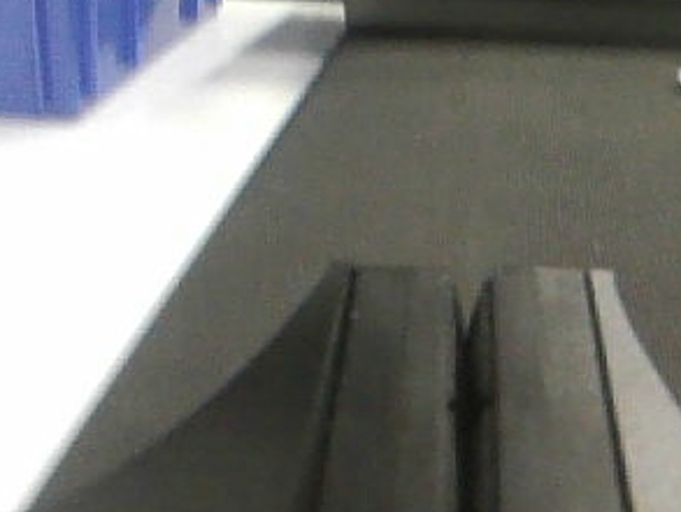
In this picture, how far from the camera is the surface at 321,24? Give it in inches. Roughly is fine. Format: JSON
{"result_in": 42}
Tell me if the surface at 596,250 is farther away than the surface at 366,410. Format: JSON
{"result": true}
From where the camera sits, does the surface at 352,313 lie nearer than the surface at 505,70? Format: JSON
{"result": true}
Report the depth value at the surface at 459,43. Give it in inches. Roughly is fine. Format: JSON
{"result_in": 38}
